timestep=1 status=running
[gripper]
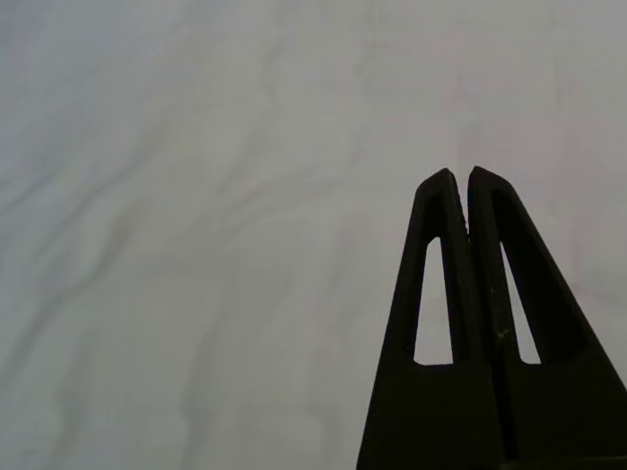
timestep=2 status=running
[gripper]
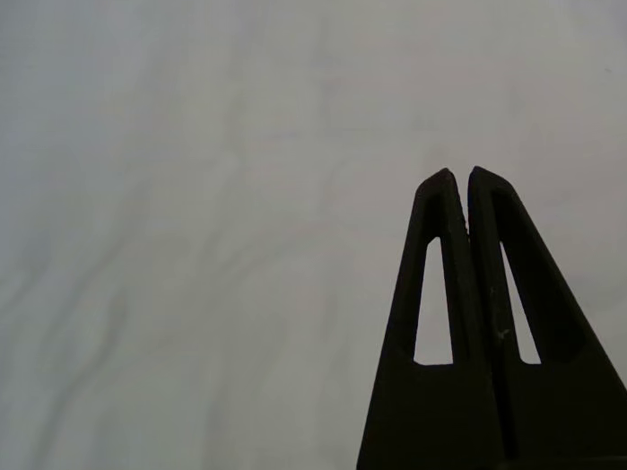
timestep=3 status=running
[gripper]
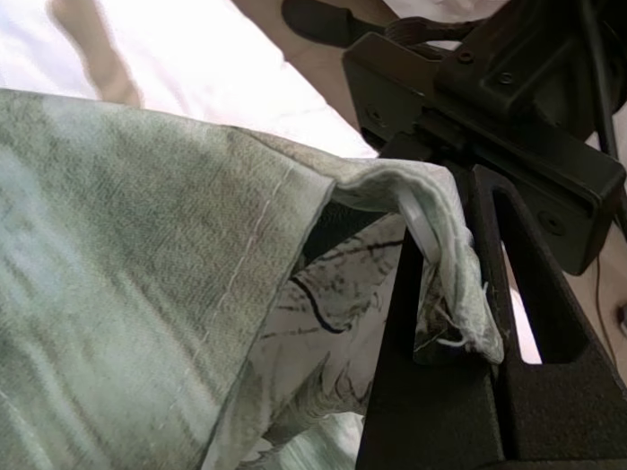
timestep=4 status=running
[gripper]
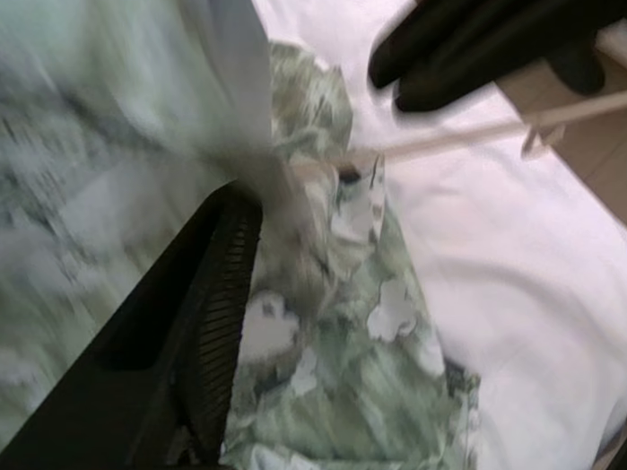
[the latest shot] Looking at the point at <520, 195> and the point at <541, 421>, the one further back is the point at <520, 195>.
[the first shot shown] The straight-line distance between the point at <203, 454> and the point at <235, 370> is 0.043 m.
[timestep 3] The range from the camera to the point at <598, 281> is 1.414 m.
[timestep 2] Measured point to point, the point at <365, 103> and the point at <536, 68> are 0.126 m apart.
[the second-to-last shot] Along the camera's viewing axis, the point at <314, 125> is 0.620 m out.
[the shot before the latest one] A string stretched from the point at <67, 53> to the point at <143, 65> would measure 0.063 m.
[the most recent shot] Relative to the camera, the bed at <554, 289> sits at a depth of 0.493 m.
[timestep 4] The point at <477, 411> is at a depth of 0.459 m.
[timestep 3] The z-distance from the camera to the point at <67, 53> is 0.562 m.
